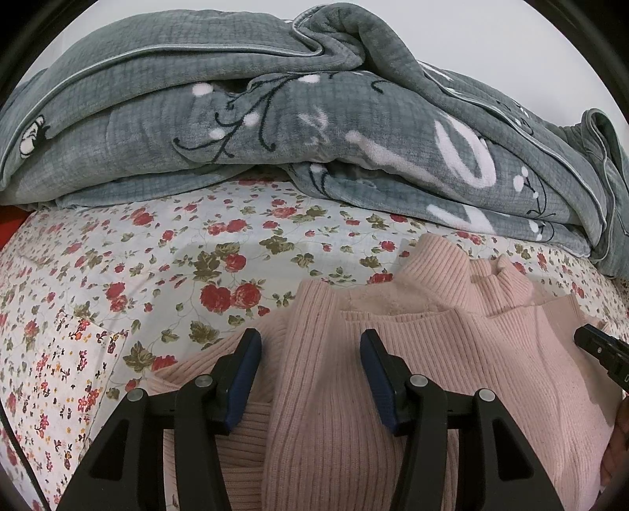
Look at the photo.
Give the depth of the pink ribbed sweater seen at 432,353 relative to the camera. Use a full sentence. Seen from the camera, the pink ribbed sweater seen at 432,353 lies at a depth of 0.115 m.
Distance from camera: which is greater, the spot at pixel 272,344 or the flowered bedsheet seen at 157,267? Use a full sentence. Of the two, the spot at pixel 272,344 and the flowered bedsheet seen at 157,267, the farther is the flowered bedsheet seen at 157,267.
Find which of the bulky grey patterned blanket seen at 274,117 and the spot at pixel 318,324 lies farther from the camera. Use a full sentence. Comparing how far the bulky grey patterned blanket seen at 274,117 and the spot at pixel 318,324 are from the camera, the farther is the bulky grey patterned blanket seen at 274,117.
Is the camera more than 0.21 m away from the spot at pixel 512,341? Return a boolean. false
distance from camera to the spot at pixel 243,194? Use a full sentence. Relative to the camera, the spot at pixel 243,194 sits at a depth of 0.244 m.
